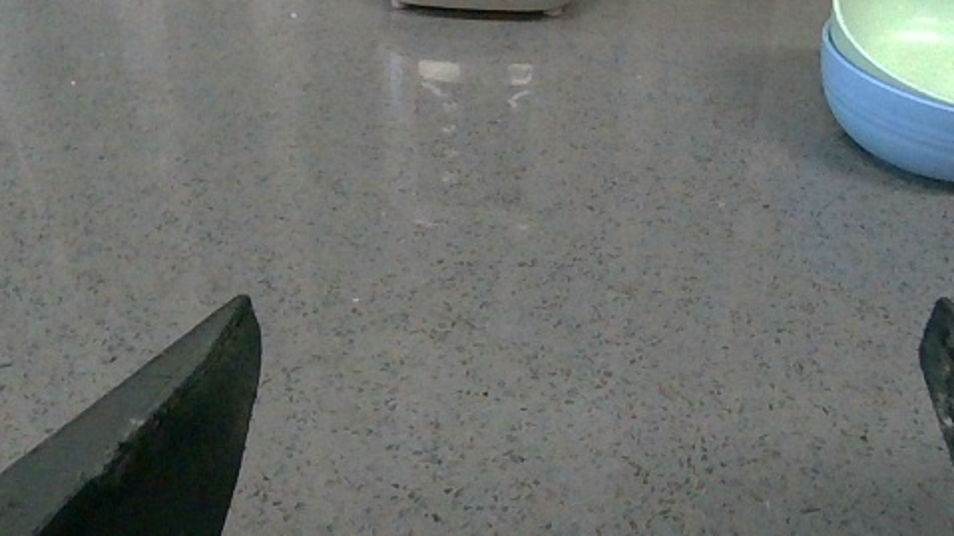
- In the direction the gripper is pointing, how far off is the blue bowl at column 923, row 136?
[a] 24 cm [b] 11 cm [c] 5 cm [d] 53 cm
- a
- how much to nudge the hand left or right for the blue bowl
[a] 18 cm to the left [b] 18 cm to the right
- b
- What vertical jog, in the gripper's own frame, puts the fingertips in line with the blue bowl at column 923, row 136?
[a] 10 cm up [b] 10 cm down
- b
